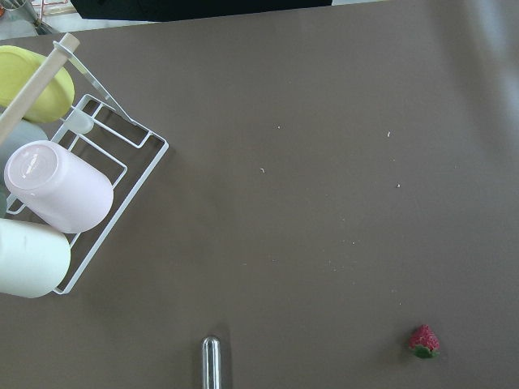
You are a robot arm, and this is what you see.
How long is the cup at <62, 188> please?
Estimated 10.0 centimeters.
